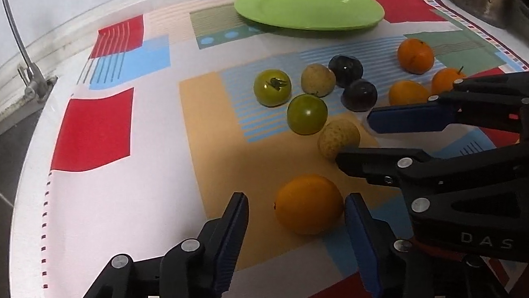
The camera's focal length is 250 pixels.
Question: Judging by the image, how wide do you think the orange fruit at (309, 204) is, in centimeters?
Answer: 3.4 cm

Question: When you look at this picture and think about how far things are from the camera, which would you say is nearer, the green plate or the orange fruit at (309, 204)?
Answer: the orange fruit

